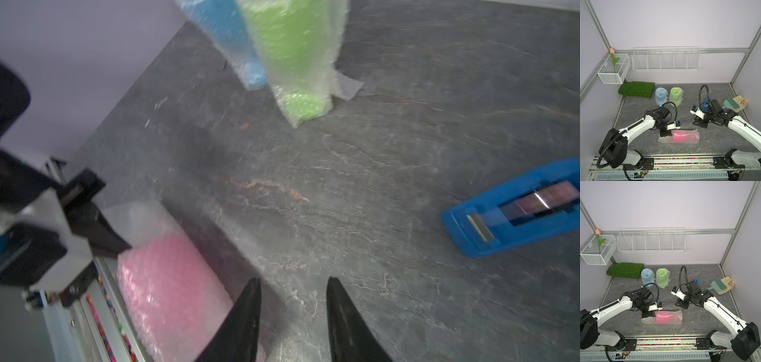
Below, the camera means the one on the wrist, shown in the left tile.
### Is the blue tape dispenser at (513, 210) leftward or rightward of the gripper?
right

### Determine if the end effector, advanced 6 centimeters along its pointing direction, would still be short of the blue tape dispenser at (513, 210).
yes

